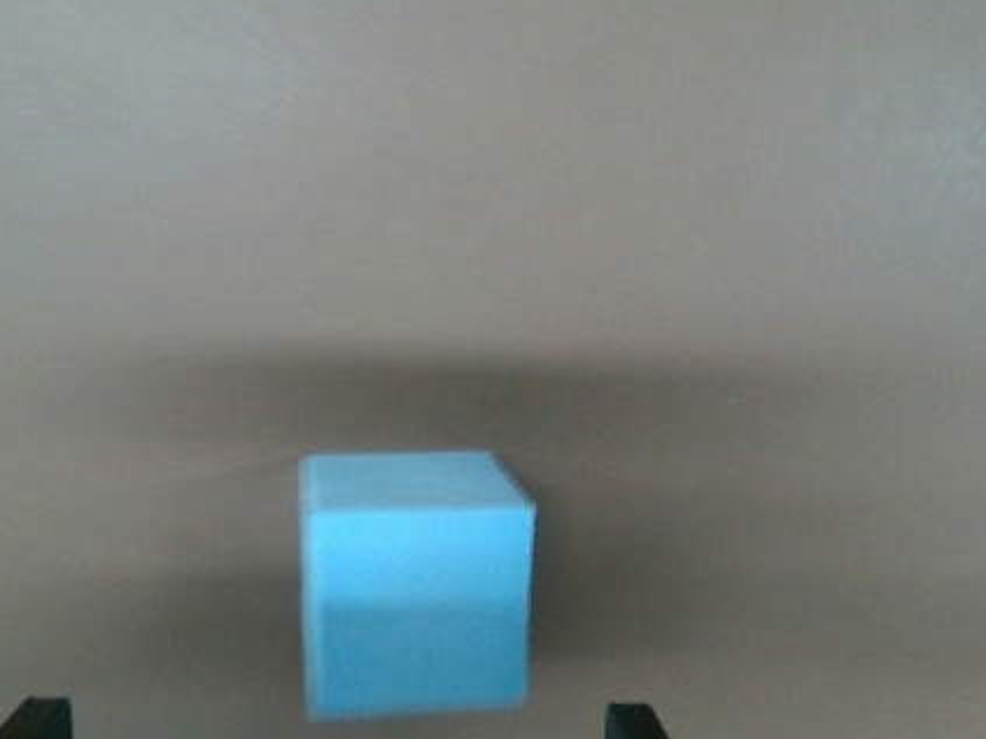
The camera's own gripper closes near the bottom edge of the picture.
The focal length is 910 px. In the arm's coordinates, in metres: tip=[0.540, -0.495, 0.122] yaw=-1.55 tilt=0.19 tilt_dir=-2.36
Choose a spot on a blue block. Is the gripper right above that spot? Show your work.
Blue block: at (416, 537)
Where the gripper would land: (323, 576)
Error right in the image: about 0.023 m
Error up in the image: about 0.009 m
Image right, in the arm's axes = (cos(yaw), sin(yaw)) = (cos(-1.55), sin(-1.55)) = (0.021, -1.000)
Image up, in the arm's axes = (-sin(yaw), cos(yaw)) = (1.000, 0.021)
Move = error right * image right + error up * image up = 0.023 * (0.021, -1.000) + 0.009 * (1.000, 0.021) = (0.009, -0.023) m
New position = tip + move = (0.540, -0.495) + (0.009, -0.023) = (0.549, -0.518) m
Distance to move = sqrt(0.009^2 + (-0.023)^2) = 0.025 m
Lined up (within 0.02 m)? 0.025 >= 0.02, so no
